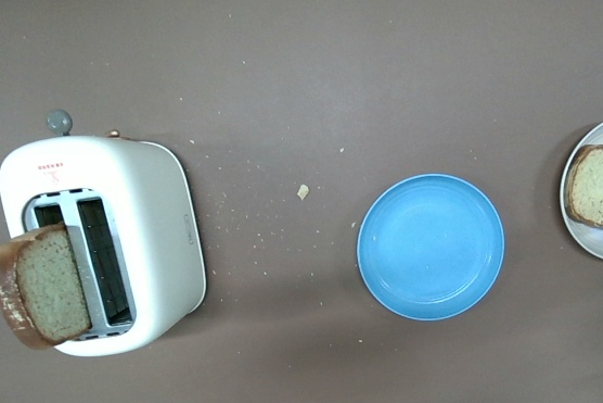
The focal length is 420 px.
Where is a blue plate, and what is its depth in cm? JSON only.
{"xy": [430, 244], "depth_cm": 57.8}
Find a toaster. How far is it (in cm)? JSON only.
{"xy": [119, 192], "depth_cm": 40.3}
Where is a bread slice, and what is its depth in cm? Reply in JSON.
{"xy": [41, 296], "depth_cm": 36.8}
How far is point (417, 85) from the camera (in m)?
0.543
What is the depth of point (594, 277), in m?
0.599
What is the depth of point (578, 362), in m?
0.623
